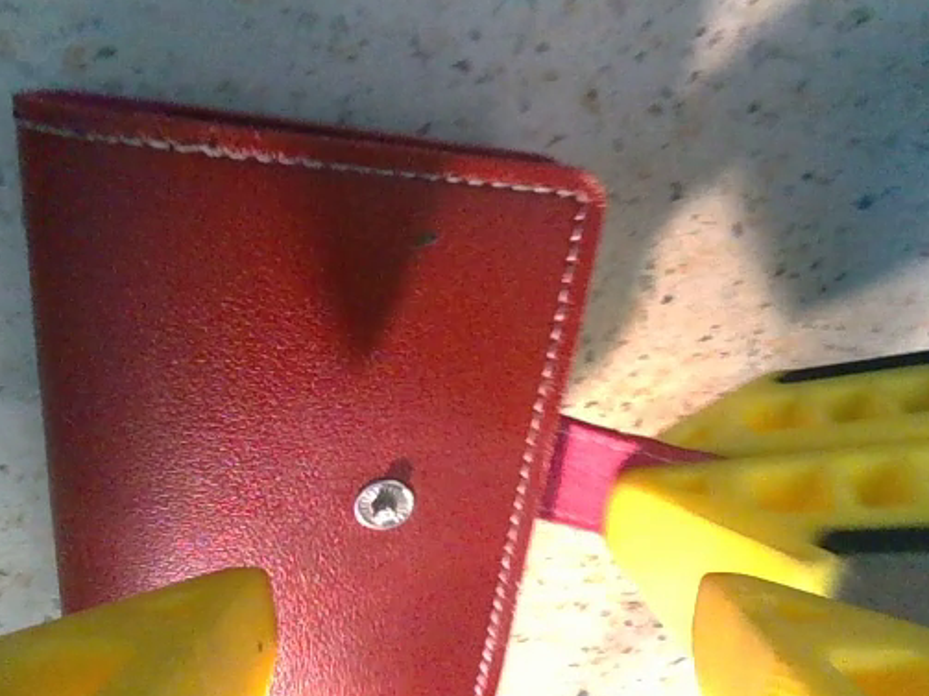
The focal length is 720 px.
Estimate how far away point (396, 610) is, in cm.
11.9
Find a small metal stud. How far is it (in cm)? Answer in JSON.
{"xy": [383, 501], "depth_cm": 10.9}
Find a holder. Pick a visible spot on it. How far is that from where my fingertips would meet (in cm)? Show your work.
Where the fingertips would meet: at (482, 610), depth ≈ 9.3 cm
Holder: at (289, 383), depth ≈ 9.8 cm
Ahead = object depth - fingertip depth = 9.8 - 9.3 = 0.5 cm
Right of the fingertips ≈ -2.6 cm
Down from the fingertips ≈ -2.9 cm
Straight-line distance = √(ahead² + right² + down²) = √(0.5² + (-2.6)² + (-2.9)²) = 3.9 cm
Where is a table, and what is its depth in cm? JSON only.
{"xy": [436, 17], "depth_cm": 10.7}
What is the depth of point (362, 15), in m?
0.104
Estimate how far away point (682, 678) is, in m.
0.197
